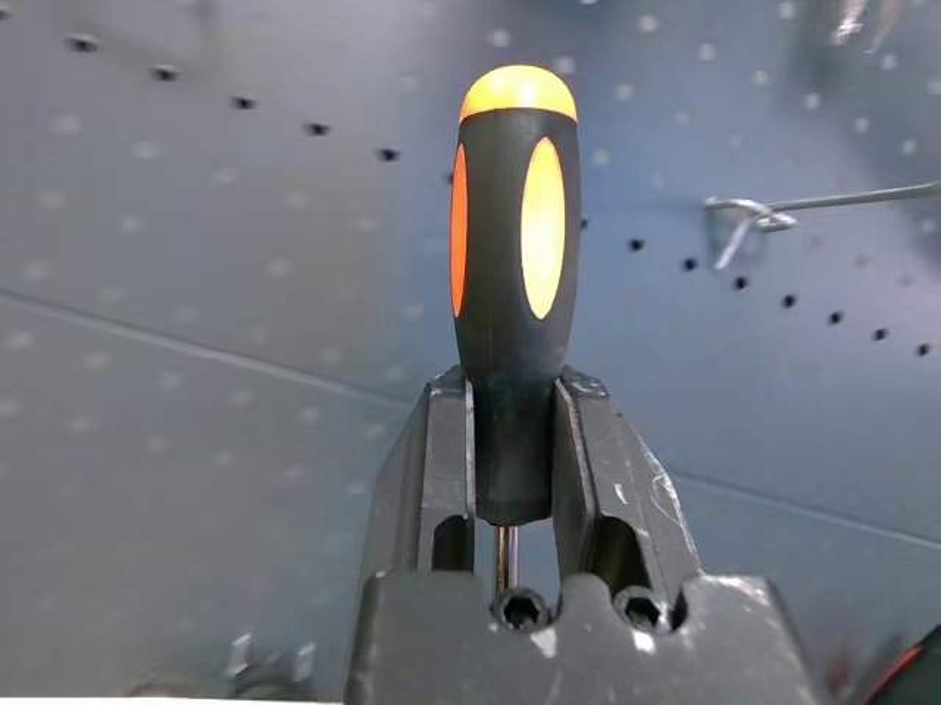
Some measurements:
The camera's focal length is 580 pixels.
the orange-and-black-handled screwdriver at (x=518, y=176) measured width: 1 inch.
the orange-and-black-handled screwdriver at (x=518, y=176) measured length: 3 inches.
